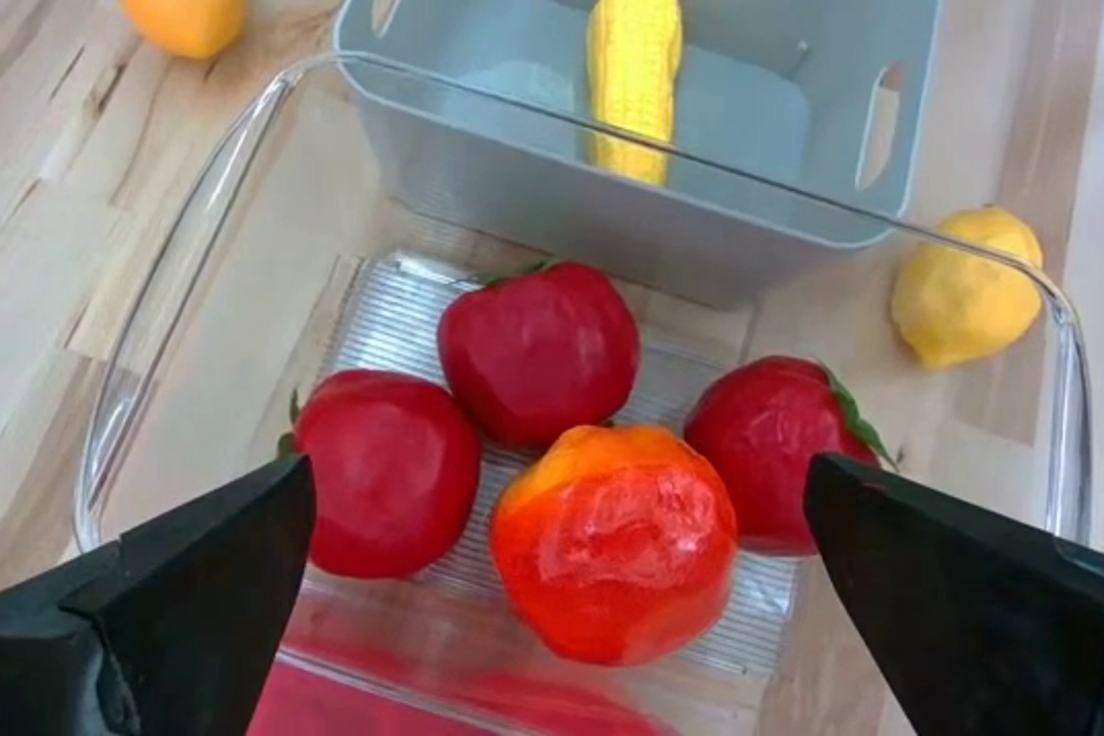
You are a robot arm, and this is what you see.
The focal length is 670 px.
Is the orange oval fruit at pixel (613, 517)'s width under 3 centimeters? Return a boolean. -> false
